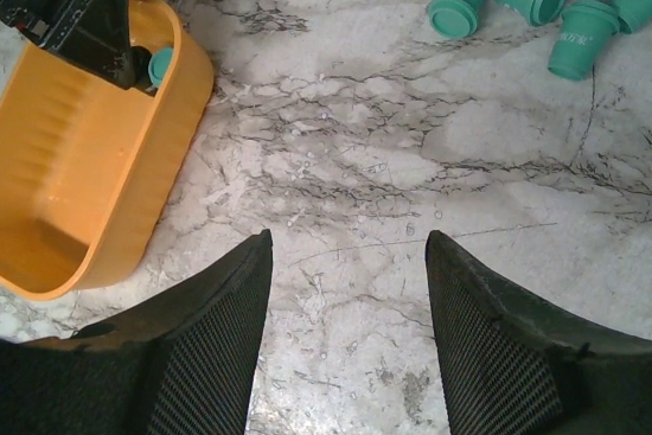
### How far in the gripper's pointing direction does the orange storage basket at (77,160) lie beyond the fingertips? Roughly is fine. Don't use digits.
Two hundred fifteen millimetres

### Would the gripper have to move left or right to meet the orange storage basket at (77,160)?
Left

